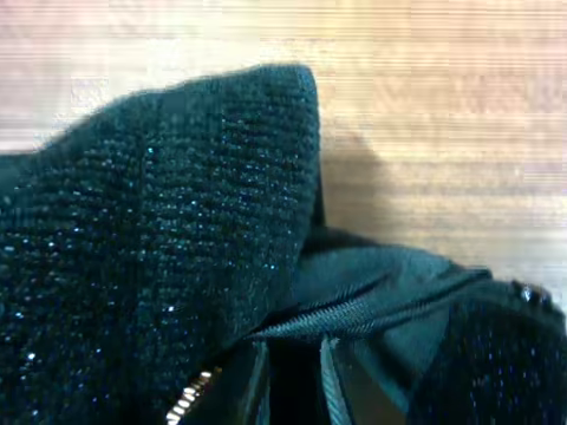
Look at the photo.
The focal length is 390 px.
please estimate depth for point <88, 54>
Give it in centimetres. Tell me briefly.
From the lens, point <88, 54> is about 17.8 centimetres away.

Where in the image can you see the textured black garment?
<132, 236>

